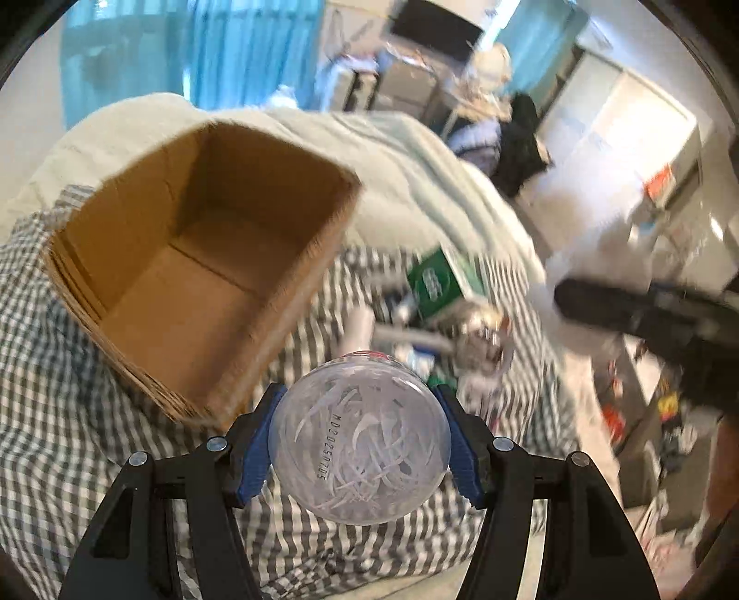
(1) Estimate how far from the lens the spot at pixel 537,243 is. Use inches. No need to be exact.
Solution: Approx. 79in.
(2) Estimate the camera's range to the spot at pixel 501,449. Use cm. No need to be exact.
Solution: Approx. 7cm.
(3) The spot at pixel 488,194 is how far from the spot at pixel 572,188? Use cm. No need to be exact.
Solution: Approx. 207cm.
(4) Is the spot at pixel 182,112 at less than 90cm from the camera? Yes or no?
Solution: Yes.
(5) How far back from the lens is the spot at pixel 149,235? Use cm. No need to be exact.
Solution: Approx. 27cm.
